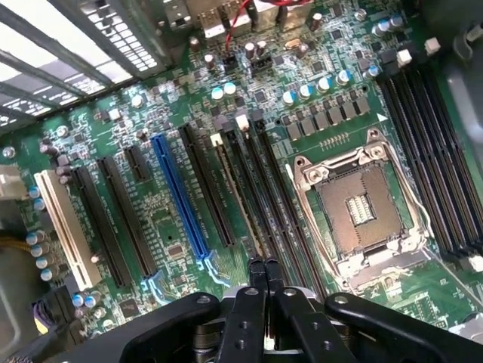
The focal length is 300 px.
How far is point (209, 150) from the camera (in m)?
0.211
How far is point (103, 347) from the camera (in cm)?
7.6
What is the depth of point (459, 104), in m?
0.208
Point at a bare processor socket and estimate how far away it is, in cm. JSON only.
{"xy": [361, 209], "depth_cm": 21.1}
